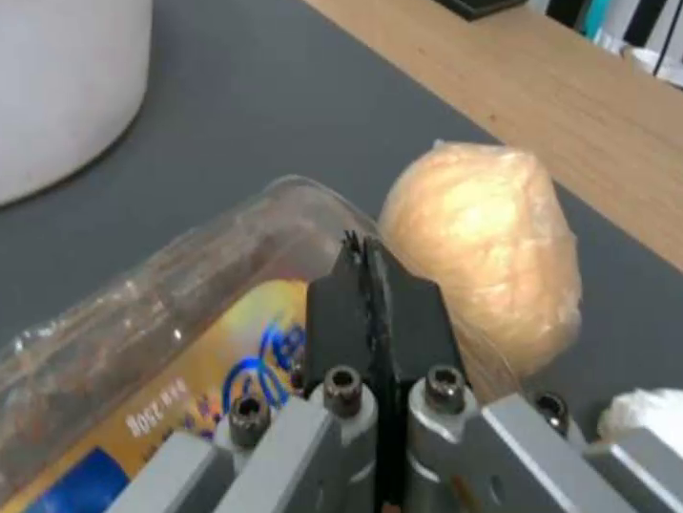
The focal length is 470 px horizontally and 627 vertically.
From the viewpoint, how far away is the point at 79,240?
0.19m

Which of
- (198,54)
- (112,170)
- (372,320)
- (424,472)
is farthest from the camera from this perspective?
(198,54)

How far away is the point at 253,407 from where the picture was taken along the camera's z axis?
9.1 cm

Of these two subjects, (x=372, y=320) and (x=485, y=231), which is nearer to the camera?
(x=372, y=320)

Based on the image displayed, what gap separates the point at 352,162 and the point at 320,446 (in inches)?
7.86

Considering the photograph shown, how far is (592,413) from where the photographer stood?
18.8cm

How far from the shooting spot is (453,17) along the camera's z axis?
44.3cm

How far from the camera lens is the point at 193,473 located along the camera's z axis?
0.07 m

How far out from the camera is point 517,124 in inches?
13.34

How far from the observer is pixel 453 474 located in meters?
0.09

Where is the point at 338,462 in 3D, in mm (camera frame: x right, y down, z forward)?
(-1, 28, 84)

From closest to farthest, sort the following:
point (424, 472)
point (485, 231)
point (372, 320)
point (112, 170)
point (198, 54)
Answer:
1. point (424, 472)
2. point (372, 320)
3. point (485, 231)
4. point (112, 170)
5. point (198, 54)

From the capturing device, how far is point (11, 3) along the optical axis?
6.02 inches

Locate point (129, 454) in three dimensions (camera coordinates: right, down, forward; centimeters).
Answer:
(-5.3, 3.7, 11.2)

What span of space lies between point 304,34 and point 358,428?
304mm

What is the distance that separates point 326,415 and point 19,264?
16.3 centimetres

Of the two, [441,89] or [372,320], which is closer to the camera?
[372,320]

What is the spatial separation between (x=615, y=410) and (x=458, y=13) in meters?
0.35

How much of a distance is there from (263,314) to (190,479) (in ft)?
0.25

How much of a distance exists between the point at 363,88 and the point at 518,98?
0.428 ft

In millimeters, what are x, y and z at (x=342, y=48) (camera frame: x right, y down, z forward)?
(0, -117, 349)

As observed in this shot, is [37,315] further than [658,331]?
No

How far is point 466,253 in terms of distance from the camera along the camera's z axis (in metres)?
0.17
